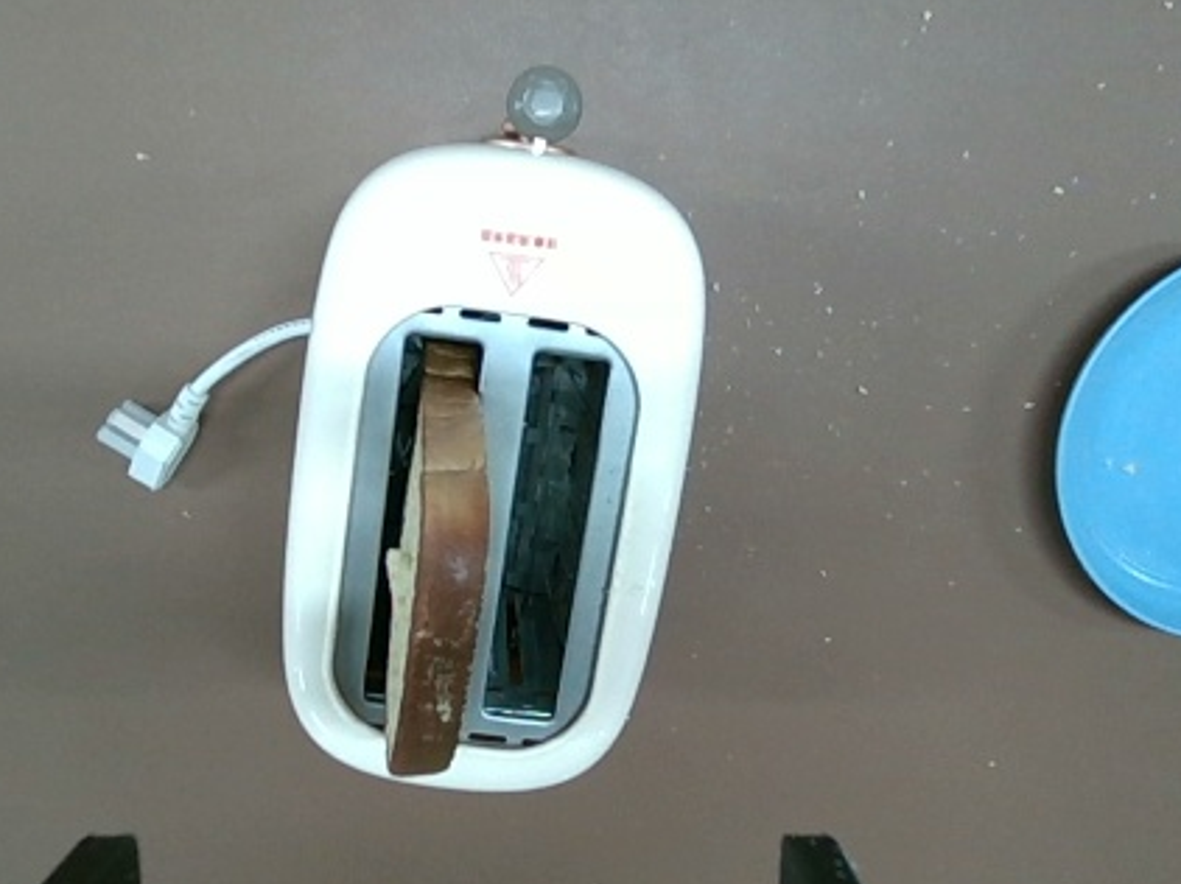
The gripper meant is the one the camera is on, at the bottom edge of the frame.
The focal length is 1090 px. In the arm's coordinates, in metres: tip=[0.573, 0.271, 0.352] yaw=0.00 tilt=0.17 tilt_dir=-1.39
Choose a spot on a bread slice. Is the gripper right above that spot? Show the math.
Bread slice: pixel (432, 569)
Spot straight below the gripper: (478, 566)
Offset right in the picture ≈ -0.012 m
Offset up in the picture ≈ 0.000 m
Picture right, in the arm's axes = (cos(yaw), sin(yaw)) = (cos(0.00), sin(0.00)) = (1.000, 0.000)
Picture up, in the arm's axes = (-sin(yaw), cos(yaw)) = (0.000, 1.000)
Move = offset right · picture right + offset up · picture up = -0.012 · (1.000, 0.000) + 0.000 · (0.000, 1.000) = (-0.012, 0.000) m
Target = tip + move = (0.573, 0.271) + (-0.012, 0.000) = (0.561, 0.271) m
Length of the move = √((-0.012)² + 0.000²) = 0.012 m
Lined up (within 0.02 m)? 0.012 < 0.02, so yes
